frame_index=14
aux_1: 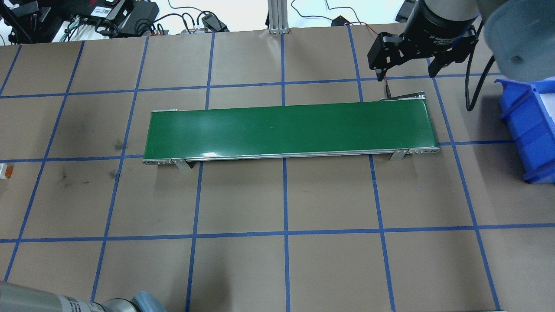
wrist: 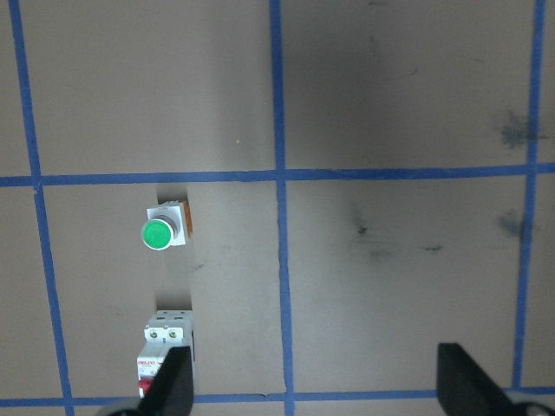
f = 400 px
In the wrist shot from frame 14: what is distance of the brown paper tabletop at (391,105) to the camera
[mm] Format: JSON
{"value_mm": 379}

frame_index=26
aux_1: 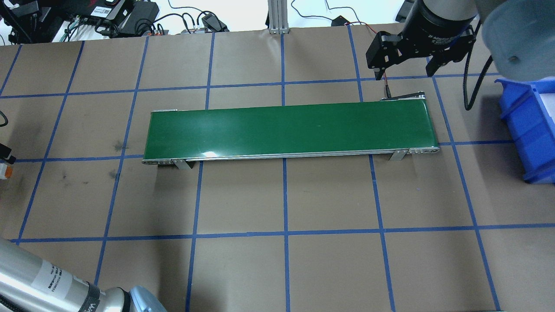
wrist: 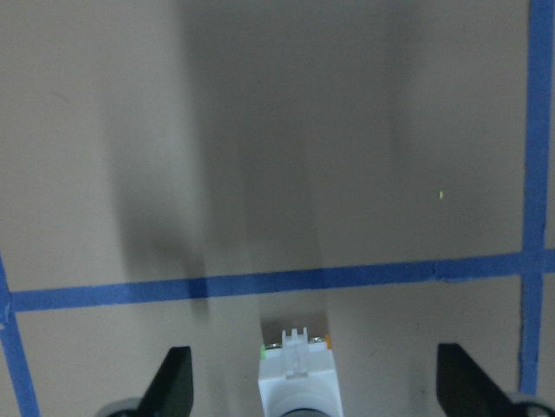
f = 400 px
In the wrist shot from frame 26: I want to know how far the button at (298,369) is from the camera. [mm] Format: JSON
{"value_mm": 161}

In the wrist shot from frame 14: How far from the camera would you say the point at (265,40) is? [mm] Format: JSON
{"value_mm": 370}

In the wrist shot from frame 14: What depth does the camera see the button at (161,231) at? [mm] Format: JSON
{"value_mm": 354}

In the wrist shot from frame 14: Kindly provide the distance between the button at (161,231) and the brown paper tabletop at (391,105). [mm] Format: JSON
{"value_mm": 242}

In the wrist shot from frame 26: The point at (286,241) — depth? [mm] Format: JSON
{"value_mm": 176}

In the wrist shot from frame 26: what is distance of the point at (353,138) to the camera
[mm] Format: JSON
{"value_mm": 167}

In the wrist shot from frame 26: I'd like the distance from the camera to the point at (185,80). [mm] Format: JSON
{"value_mm": 163}

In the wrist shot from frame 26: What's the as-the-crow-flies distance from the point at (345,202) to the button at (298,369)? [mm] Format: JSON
{"value_mm": 71}

